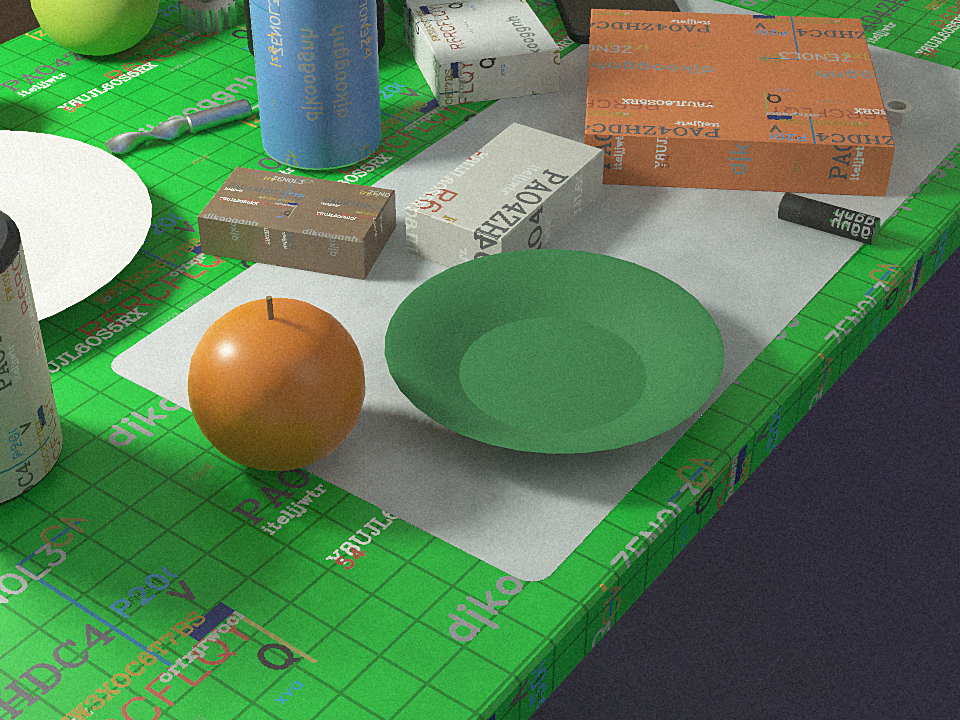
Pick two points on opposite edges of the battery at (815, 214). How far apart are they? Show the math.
Actual span ≈ 5.2 cm
Opposite edges: (779, 204), (877, 232)
Span in the image = √((877 − 779)² + (232 − 204)²) = 102 px
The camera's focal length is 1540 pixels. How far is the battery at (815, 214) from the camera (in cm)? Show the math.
Distance = focal length × actual span ÷ span in the image = 1540 × 5.2 ÷ 102 = 78.5 cm
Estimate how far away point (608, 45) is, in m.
0.89
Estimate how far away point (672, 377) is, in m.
0.68
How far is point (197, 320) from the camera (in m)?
0.73
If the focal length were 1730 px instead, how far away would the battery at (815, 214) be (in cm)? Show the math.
Distance = focal length × actual span ÷ span in the image = 1730 × 5.2 ÷ 102 = 88.2 cm
